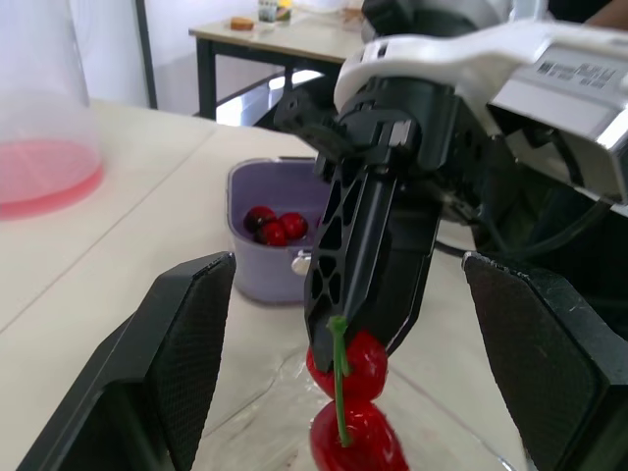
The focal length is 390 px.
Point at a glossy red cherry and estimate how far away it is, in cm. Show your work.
Position in the image: (260, 215)
Edge pixels: (244, 226), (270, 210)
Apparent span = √((270 - 244)² + (226 - 210)²) = 31 px
True span ≈ 3.0 cm
Depth = focal length × true span / apparent span = 390 × 3.0 / 31 = 37.7 cm
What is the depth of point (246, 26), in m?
1.192
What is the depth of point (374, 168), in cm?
12.2
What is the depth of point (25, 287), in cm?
32.0
